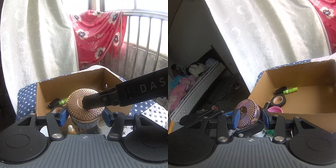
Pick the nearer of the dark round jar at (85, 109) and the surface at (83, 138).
the surface at (83, 138)

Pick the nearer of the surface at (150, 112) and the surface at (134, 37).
the surface at (150, 112)

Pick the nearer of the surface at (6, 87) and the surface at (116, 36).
the surface at (6, 87)

